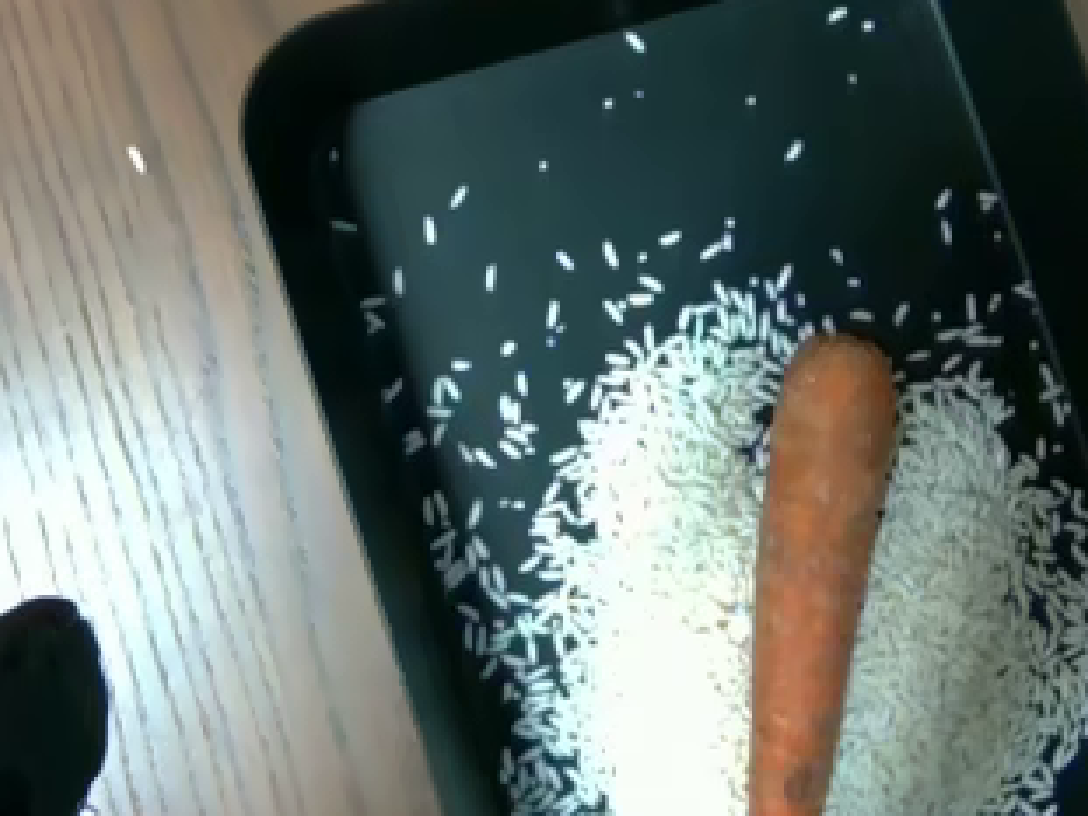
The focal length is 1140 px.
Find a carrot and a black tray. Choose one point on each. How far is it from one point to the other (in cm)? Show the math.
Carrot: at (837, 397), depth ≈ 25.9 cm
Black tray: at (470, 82), depth ≈ 28.1 cm
Offset in the image plane ≈ 11.5 cm
Depth offset = 28.1 - 25.9 = 2.2 cm
Distance = √(offset in the image plane² + depth offset²) = √(11.5² + 2.2²) = 11.7 cm
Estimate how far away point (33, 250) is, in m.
0.267
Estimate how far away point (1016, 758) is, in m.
0.283
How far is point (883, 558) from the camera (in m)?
0.282
